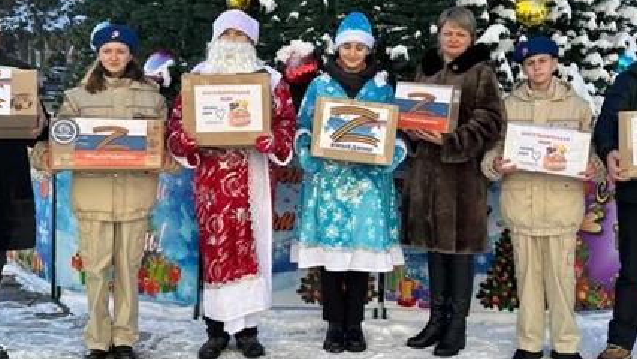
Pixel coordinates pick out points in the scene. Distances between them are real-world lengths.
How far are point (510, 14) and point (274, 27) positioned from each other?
2.03m

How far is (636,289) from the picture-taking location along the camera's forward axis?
15.2 feet

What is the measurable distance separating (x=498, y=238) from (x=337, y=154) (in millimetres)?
1724

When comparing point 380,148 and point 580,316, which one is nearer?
point 380,148

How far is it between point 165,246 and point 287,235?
0.91 metres

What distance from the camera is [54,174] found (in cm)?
603

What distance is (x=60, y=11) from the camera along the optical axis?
2931cm

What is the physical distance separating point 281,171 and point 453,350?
1.78m

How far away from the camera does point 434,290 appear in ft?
16.4

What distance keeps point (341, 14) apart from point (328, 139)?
78.6 inches

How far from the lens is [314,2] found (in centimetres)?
627

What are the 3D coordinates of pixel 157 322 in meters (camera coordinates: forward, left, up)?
(5.57, 1.13, -1.01)

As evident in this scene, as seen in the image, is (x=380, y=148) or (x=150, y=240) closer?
(x=380, y=148)

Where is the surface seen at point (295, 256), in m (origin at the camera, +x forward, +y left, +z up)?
(5.06, 0.15, -0.50)

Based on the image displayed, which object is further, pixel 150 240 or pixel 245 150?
pixel 150 240

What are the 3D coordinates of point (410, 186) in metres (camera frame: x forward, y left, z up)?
(4.86, -0.58, -0.04)

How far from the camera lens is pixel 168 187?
563 centimetres

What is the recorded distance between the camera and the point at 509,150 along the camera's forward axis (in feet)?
14.5

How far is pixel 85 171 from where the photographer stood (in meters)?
4.50

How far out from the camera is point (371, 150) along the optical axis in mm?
4445

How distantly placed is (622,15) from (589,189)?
415 cm
